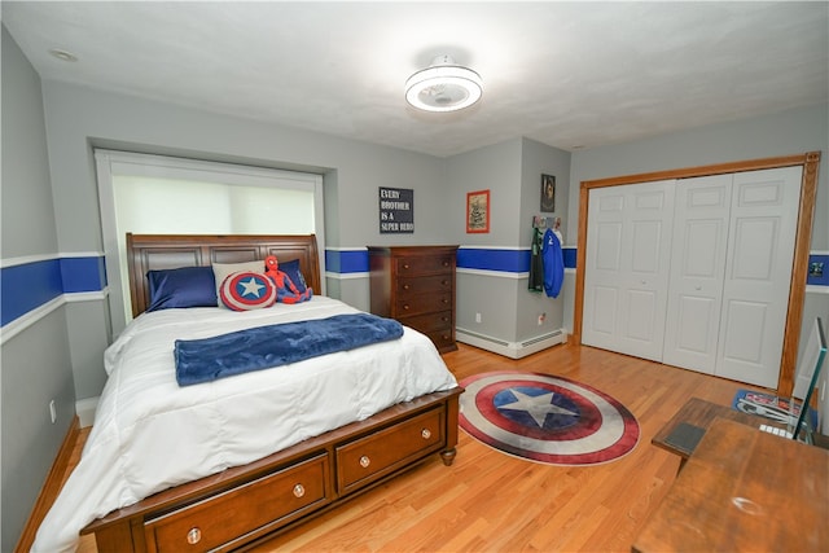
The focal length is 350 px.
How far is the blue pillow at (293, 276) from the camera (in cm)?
323.4
